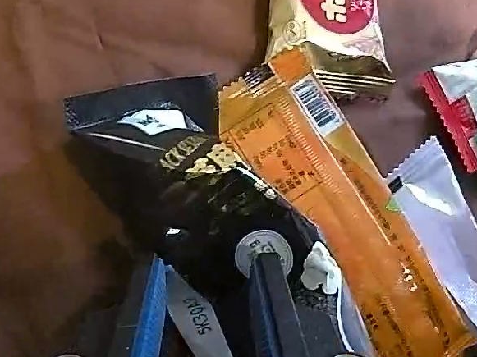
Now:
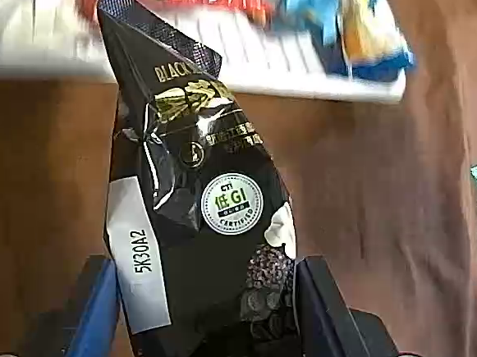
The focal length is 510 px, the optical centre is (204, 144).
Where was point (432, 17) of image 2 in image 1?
out of view
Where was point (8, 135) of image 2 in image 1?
out of view
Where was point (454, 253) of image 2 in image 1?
out of view
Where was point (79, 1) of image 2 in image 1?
out of view
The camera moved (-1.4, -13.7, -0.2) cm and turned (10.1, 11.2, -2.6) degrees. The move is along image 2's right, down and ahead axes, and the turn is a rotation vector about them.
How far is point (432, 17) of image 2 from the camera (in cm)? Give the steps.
In image 1: out of view, so can't triangulate
Depth: about 43.6 cm
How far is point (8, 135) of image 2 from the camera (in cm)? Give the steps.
In image 1: out of view, so can't triangulate
Depth: about 19.9 cm
